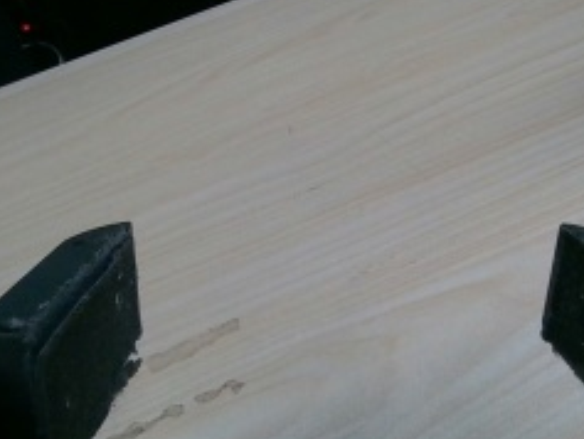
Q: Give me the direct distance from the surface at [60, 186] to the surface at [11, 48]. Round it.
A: Best guess: 1.08 m.
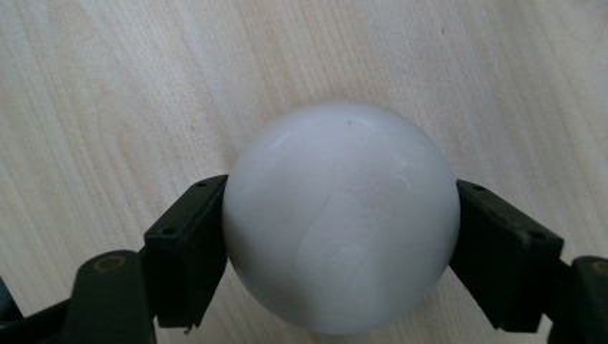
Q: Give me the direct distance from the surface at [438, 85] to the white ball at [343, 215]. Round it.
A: Best guess: 0.07 m.
